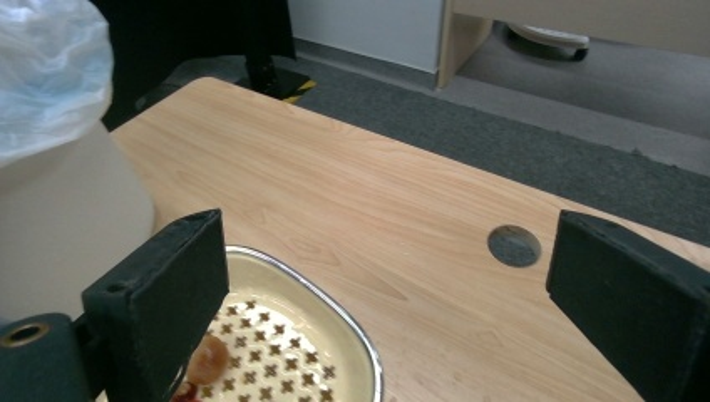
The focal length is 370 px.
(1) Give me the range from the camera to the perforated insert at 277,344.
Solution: about 20.2 centimetres
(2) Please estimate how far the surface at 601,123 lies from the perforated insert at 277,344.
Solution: about 155.0 centimetres
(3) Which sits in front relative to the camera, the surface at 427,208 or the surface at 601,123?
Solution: the surface at 427,208
